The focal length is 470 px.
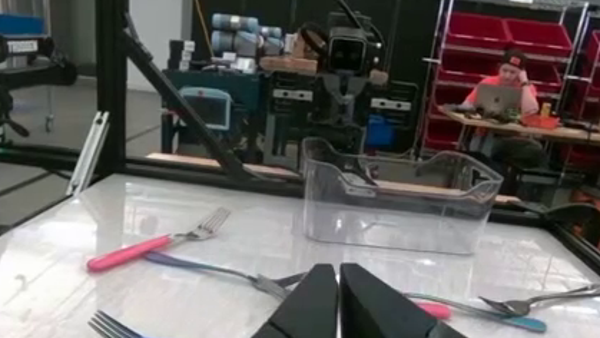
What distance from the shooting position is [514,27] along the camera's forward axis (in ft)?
14.461

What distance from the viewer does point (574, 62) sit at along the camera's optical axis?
4.441m

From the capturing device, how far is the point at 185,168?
0.812m

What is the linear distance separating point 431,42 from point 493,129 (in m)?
1.912

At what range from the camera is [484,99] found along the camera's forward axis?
3.354m

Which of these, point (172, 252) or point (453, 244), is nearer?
point (172, 252)

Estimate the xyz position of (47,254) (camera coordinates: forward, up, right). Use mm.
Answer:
(479, -91, -269)

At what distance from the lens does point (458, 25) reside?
4.465 meters

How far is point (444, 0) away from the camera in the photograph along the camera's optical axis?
4562 mm

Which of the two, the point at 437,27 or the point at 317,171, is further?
the point at 437,27

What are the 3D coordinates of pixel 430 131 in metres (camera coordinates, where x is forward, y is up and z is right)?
(4.602, 0.363, 1.272)

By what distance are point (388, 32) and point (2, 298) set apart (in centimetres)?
470.8

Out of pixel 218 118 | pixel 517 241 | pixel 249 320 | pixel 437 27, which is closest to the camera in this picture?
pixel 249 320

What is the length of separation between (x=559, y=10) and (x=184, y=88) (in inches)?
146.16

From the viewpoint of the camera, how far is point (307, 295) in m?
0.084

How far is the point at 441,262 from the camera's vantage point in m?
0.580

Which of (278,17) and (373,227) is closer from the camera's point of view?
(373,227)

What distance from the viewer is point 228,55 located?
2827mm

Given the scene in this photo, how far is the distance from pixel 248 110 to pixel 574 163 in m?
2.242

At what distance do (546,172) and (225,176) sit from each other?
2.728 m

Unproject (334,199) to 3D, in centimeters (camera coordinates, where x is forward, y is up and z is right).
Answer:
(58.5, -4.0, 4.3)

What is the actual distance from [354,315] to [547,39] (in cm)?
500.5

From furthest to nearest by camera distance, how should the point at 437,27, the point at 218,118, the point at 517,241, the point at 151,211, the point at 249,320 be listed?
the point at 437,27, the point at 218,118, the point at 517,241, the point at 151,211, the point at 249,320
